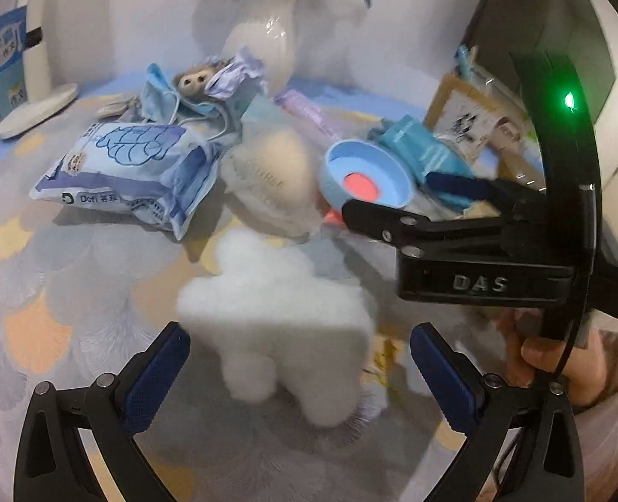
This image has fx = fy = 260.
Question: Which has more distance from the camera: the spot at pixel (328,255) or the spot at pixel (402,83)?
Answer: The spot at pixel (402,83)

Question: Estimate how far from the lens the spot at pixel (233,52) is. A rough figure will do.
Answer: 23 cm

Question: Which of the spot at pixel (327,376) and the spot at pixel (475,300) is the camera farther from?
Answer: The spot at pixel (327,376)

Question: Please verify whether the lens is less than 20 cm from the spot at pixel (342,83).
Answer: Nope

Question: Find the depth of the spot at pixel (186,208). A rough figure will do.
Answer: 13 cm

